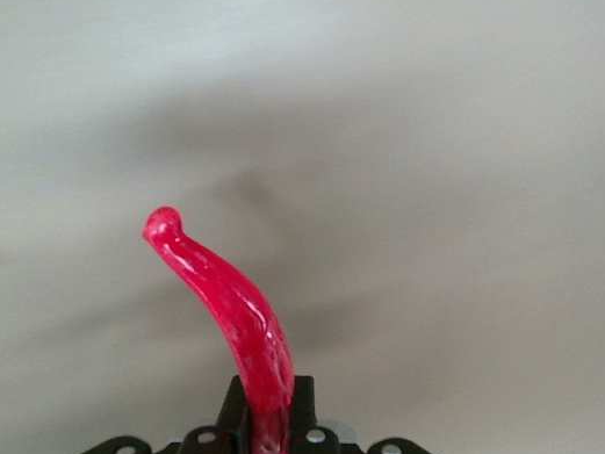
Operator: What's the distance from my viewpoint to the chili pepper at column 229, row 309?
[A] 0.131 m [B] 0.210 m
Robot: A
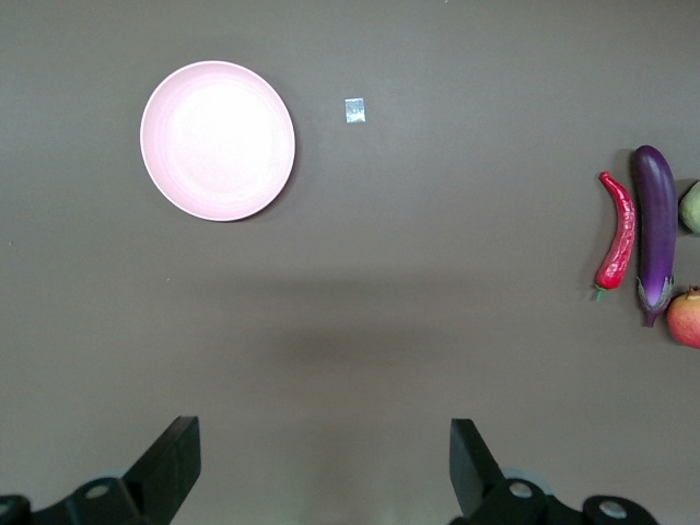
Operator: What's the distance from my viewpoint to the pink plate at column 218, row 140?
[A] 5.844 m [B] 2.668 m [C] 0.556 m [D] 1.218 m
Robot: C
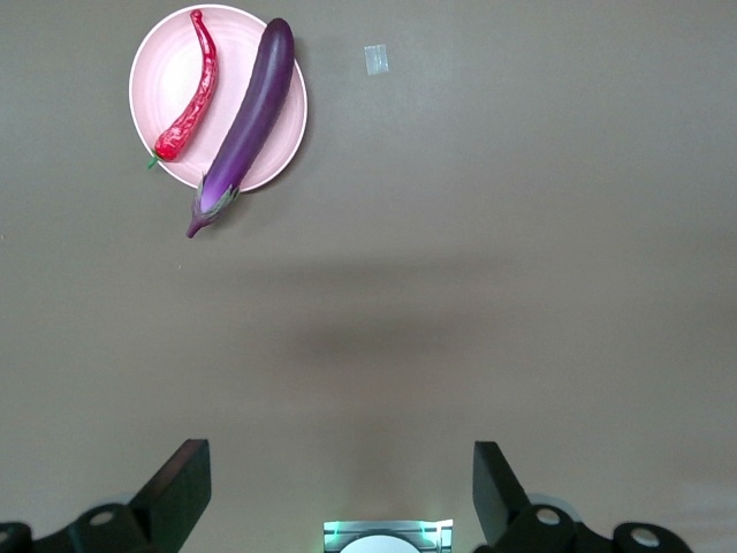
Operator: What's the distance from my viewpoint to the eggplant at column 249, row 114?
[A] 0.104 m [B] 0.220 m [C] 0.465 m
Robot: C
